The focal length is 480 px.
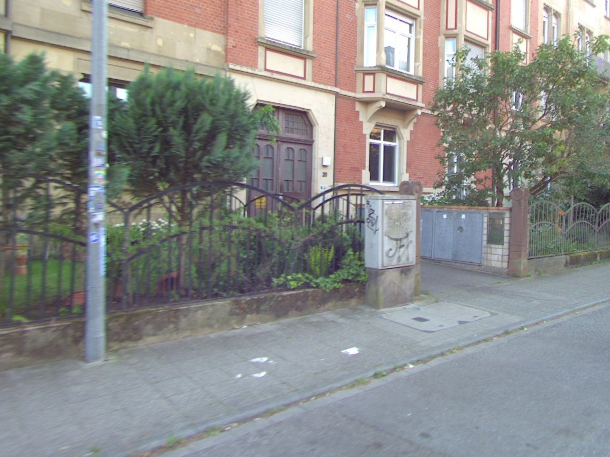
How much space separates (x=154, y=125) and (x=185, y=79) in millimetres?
545

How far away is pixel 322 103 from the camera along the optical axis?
1372 cm

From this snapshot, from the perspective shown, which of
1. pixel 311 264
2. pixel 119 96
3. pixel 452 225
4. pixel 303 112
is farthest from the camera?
pixel 303 112

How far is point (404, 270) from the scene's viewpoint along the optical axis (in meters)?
6.69

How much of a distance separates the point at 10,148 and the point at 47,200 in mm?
725

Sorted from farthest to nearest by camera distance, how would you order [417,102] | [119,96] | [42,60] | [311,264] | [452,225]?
[417,102] → [452,225] → [311,264] → [119,96] → [42,60]

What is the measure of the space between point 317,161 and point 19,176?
1001cm

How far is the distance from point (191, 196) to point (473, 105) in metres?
8.19

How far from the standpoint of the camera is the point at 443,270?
32.1 ft

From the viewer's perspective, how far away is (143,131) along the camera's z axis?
475cm

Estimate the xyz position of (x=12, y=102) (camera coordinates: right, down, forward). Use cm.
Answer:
(-249, -104, 418)

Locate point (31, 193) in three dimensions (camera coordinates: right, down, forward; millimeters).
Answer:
(-2581, -324, 4670)

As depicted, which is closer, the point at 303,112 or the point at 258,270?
the point at 258,270

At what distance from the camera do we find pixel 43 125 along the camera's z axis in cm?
425

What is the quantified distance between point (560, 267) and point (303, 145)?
24.0 ft

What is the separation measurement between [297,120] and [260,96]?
1565mm

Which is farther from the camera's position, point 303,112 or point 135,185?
point 303,112

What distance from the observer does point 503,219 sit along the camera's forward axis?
950 cm

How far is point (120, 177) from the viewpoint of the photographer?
4.47m

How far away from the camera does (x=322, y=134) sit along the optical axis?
45.2 ft

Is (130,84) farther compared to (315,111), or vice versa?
(315,111)

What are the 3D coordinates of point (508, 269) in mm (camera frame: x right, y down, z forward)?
(4214, 805, 9744)

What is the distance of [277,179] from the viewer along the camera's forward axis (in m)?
13.2
